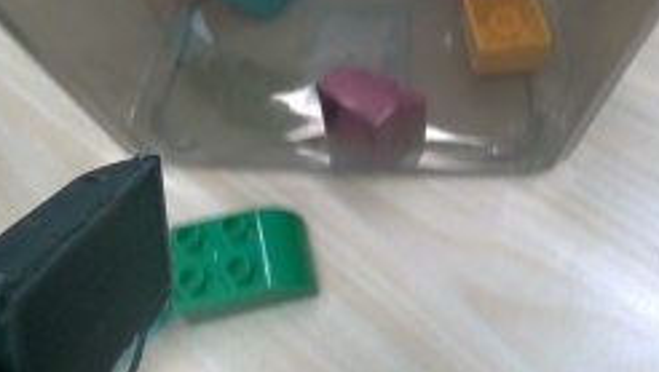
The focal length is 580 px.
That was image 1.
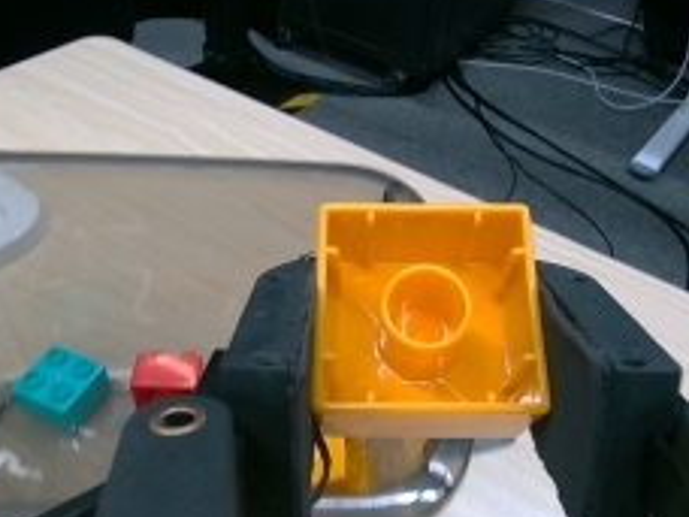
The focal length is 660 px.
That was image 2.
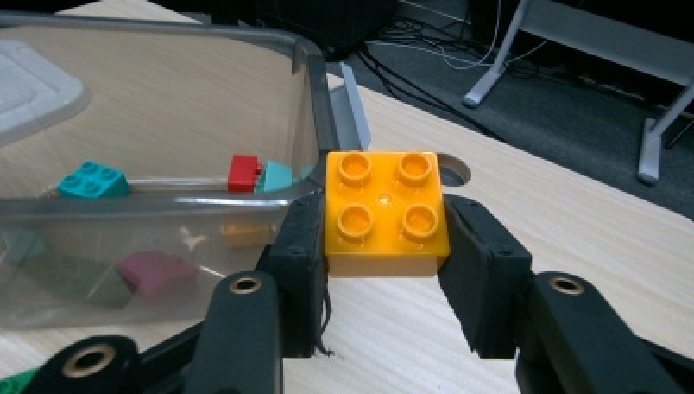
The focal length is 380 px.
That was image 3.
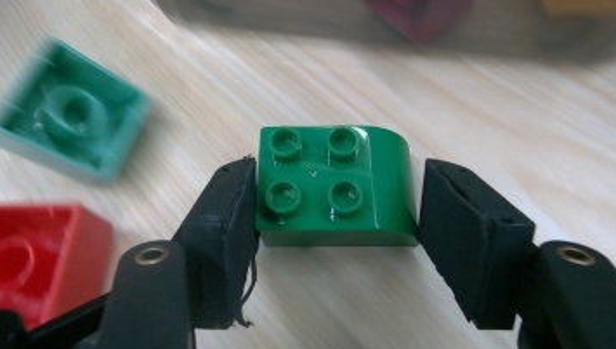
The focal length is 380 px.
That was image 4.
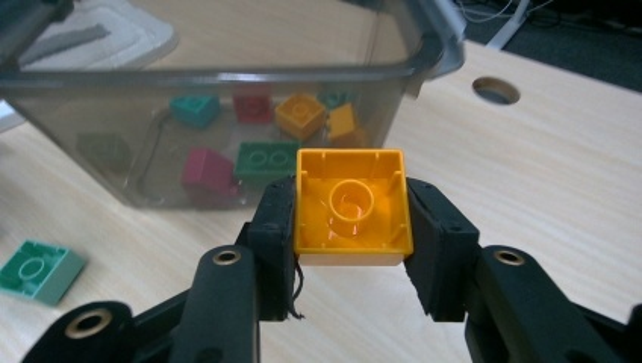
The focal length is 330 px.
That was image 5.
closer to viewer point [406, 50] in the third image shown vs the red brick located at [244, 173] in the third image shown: the red brick located at [244, 173] in the third image shown
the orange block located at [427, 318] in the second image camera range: 105mm
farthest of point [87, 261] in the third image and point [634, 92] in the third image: point [634, 92] in the third image
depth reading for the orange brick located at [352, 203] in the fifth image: 104mm
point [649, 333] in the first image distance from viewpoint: 199mm
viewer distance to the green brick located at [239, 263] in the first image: 208mm
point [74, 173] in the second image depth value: 286mm
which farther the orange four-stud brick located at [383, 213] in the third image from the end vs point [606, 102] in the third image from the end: point [606, 102] in the third image from the end
